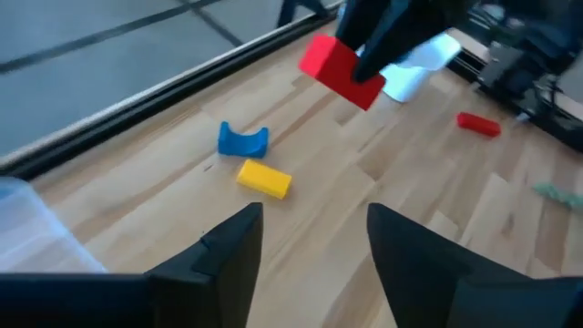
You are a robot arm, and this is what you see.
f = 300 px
If the red block seen at <329, 60> is handed over to where the small blue block seen at <238, 145> sits, which way does it travel in the image, left or right?

left

To get the small blue block seen at <238, 145> sharp after focusing on the red block seen at <329, 60>, would the focus have to move farther out?

yes

Suppose someone mistakenly exchanged the positions of the red block seen at <329, 60> and the small blue block seen at <238, 145>. Would the small blue block seen at <238, 145> end up on the right or left of the red block seen at <329, 60> from this camera's view?

right

